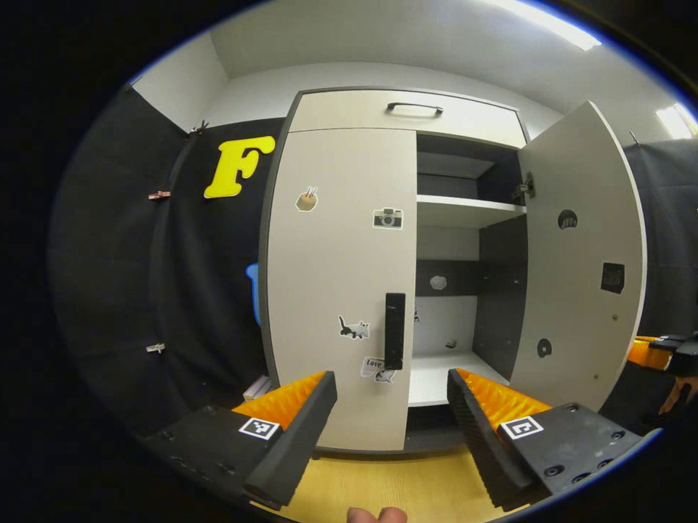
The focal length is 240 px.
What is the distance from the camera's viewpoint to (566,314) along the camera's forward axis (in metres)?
0.240

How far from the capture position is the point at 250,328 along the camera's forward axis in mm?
825

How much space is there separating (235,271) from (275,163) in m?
0.561

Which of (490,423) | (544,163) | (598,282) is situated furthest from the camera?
(544,163)

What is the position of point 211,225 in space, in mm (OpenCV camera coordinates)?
(-549, -158, 803)

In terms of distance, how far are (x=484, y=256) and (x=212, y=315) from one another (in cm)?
101.2

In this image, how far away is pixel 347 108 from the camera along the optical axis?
1.313ft

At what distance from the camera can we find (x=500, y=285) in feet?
1.672

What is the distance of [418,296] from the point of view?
0.688 m

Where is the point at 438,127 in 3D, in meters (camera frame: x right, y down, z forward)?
(0.165, -0.315, 0.382)

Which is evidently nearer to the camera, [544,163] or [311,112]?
[544,163]

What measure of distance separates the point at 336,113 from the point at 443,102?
240 mm

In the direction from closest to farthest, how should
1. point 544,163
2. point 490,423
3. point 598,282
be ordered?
point 490,423 < point 598,282 < point 544,163

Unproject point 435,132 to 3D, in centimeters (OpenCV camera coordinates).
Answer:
(15.8, -29.9, 38.4)

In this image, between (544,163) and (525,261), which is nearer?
(544,163)

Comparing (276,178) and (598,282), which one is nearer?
(598,282)

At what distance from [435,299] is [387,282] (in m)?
0.372

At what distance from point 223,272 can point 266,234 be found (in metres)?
0.545

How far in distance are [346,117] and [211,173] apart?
696 millimetres

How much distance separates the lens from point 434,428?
1.578 feet

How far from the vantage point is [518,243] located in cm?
42.0

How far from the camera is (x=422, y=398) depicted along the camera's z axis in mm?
420

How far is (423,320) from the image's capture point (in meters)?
0.691
